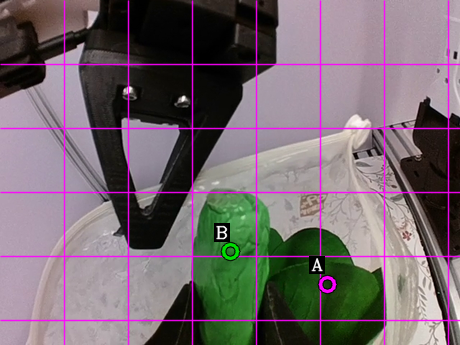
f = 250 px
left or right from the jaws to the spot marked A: Right.
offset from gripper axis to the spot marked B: Right: 0 cm / up: 3 cm.
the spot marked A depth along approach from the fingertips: 1 cm.
